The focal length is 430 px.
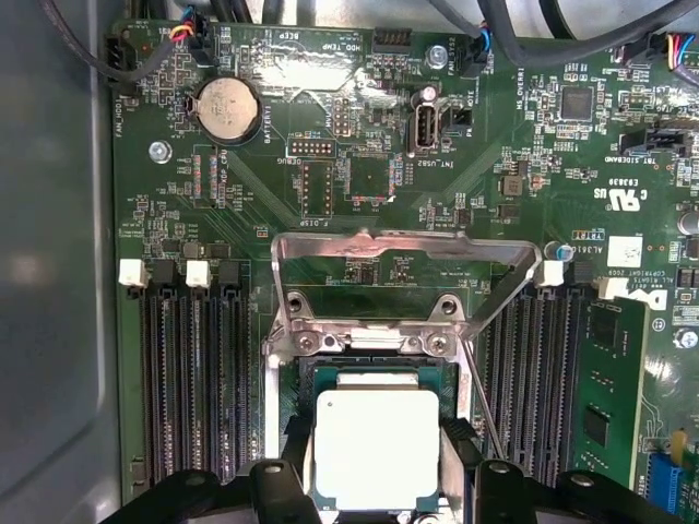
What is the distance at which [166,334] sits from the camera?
0.501ft

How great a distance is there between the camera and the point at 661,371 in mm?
167

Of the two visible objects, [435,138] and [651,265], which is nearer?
[435,138]

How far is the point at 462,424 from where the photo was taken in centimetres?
14.3

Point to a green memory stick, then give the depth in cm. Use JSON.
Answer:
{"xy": [612, 405], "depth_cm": 14.2}

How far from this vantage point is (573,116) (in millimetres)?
156

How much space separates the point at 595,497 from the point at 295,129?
0.14 meters

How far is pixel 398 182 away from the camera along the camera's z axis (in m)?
0.15

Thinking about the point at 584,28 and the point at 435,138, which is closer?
the point at 435,138

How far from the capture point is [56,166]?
12.3 centimetres

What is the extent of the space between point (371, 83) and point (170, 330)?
11.2 centimetres

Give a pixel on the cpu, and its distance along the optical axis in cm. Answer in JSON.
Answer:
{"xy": [377, 438], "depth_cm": 14.5}

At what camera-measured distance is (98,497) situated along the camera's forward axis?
15.0 cm

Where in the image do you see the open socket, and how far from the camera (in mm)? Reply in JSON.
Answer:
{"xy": [371, 347], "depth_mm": 158}

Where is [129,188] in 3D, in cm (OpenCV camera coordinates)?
(-7.7, -2.8, 15.0)

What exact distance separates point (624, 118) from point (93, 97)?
0.610ft

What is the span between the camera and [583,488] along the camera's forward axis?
9.8 cm

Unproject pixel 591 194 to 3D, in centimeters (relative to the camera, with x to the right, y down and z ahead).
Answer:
(9.0, -2.7, 15.9)

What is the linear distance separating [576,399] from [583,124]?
101 mm
